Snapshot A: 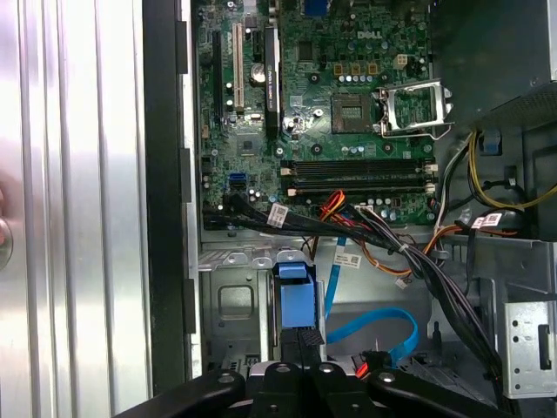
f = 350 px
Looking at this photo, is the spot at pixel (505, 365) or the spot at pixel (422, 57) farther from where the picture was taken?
The spot at pixel (422, 57)
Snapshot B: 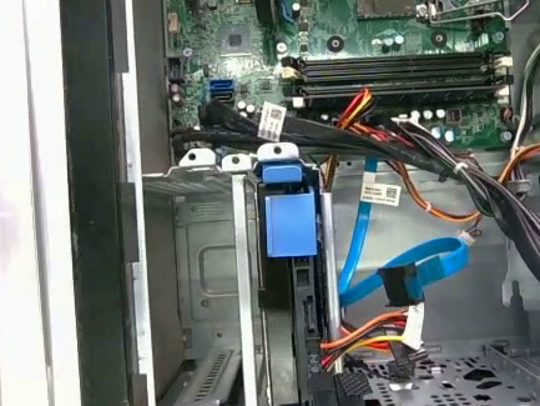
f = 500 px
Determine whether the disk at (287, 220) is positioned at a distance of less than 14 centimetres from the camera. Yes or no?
No
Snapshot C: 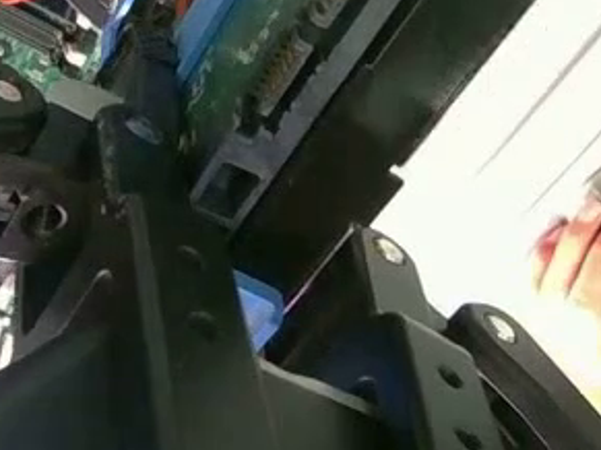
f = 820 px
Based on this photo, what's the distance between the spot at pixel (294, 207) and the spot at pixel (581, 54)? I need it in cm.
37.5 centimetres
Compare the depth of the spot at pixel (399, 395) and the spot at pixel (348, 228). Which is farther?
The spot at pixel (348, 228)
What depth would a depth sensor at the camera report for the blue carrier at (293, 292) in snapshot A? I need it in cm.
21.9 centimetres
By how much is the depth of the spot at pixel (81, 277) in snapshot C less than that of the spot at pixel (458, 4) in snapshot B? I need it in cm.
25.4 centimetres
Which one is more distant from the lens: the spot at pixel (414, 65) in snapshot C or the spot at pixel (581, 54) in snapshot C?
The spot at pixel (581, 54) in snapshot C
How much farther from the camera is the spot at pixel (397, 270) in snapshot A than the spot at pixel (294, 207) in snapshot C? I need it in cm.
25.2 centimetres
